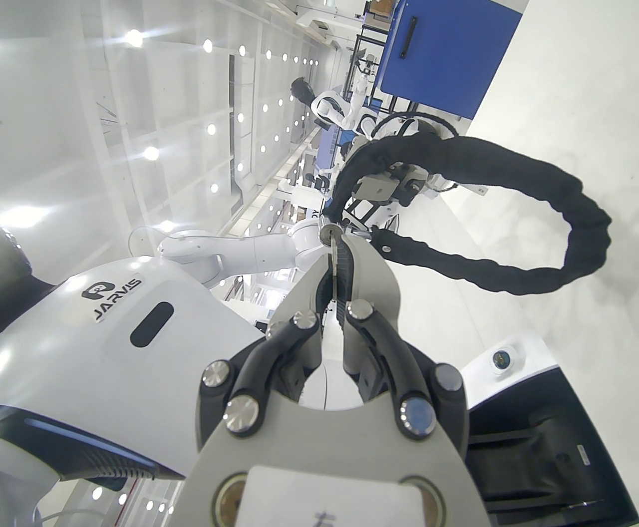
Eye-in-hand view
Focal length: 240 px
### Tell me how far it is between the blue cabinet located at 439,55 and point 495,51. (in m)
0.22 m

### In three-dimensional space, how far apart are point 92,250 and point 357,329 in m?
4.22 m

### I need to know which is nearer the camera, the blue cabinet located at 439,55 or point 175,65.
the blue cabinet located at 439,55

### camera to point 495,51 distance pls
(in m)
0.95 m

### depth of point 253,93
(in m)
5.18 m

